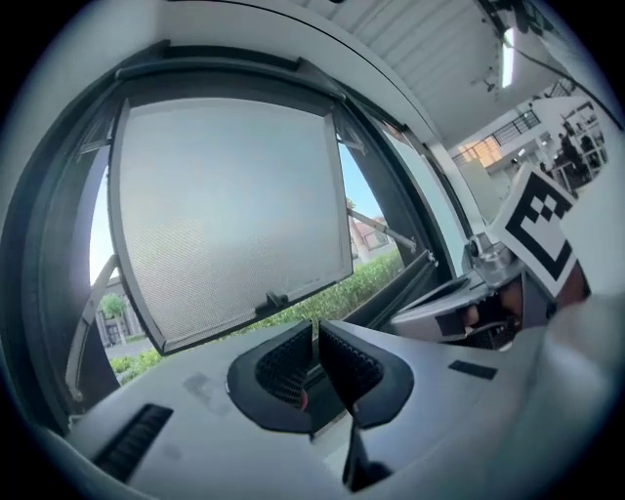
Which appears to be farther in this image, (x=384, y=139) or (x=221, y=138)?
(x=384, y=139)

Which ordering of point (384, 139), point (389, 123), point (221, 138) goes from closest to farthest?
point (221, 138)
point (384, 139)
point (389, 123)

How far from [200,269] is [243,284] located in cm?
13.6

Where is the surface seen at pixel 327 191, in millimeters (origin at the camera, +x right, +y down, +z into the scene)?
(50, -241, 597)

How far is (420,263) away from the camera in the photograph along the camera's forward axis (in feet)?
1.178

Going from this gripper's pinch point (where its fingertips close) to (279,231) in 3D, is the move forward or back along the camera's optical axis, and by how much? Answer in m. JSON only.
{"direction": "forward", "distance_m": 0.382}

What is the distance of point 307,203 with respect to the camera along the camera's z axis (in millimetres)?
545

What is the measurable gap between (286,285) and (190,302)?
12.24 inches

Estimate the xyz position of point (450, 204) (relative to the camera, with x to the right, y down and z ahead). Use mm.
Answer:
(1635, -540, 1378)

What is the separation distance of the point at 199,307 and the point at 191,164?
16.21 inches

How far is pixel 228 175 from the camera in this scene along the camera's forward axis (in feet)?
1.233

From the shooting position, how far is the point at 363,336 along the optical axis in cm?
7.6

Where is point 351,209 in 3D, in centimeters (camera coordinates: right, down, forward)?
(15.2, -17.1, 61.5)

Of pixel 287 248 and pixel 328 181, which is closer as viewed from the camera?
pixel 287 248

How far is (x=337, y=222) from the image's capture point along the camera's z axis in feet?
2.094

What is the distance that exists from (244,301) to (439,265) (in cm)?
63.0

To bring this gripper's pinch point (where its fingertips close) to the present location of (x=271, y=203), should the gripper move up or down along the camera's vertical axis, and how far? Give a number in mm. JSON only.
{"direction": "up", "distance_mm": 205}

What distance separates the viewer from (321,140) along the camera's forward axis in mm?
558

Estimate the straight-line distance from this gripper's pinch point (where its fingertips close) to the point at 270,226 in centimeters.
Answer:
41.4

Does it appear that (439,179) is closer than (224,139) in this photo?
No

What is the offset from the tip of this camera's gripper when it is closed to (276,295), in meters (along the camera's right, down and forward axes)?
(-0.143, 0.108, 0.381)

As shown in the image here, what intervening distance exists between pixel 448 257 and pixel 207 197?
760mm

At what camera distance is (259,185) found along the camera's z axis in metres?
0.436

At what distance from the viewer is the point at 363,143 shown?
0.469 metres

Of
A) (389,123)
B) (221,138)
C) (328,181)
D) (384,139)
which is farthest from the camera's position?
(389,123)

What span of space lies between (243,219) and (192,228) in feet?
0.487

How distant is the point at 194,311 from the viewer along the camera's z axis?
341 millimetres
